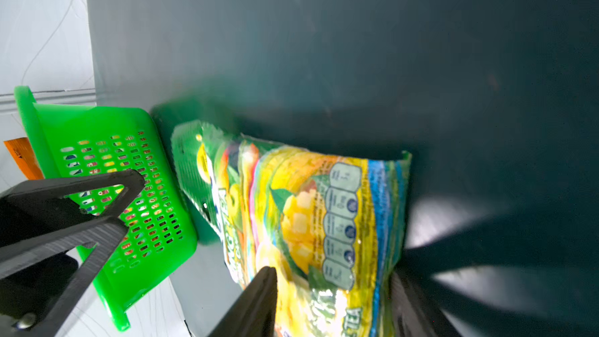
Prompt: Turning the photo upside down by spinning it 180 degrees, on which side would the green basket near (104, 123) appear, left or right?
(A) right
(B) left
Response: A

Prompt: Which way does the green basket near (104, 123) travel if it's shoved inward, toward the photo's middle, right or left?
(A) left
(B) right
Response: B

